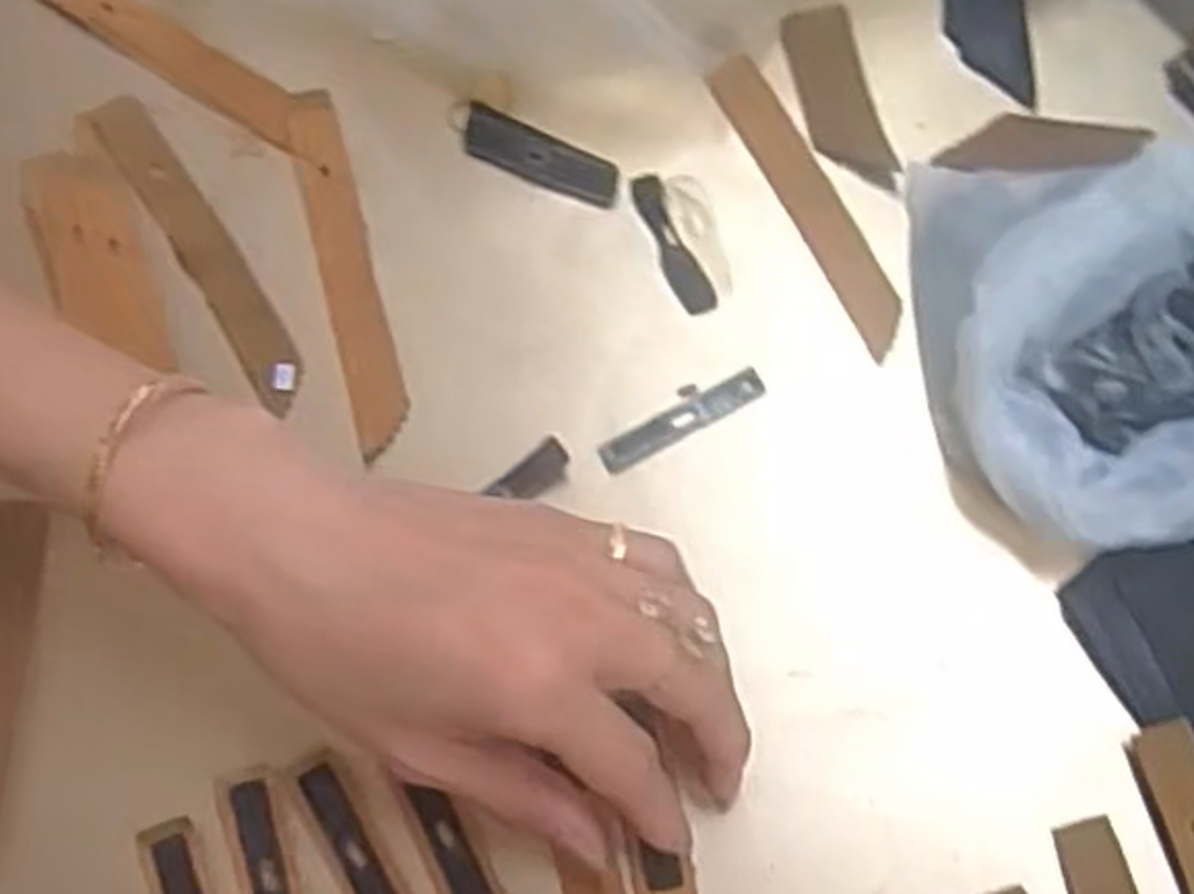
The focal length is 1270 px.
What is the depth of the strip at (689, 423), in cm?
38.3
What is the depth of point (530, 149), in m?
0.405
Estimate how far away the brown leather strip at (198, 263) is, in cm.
40.5
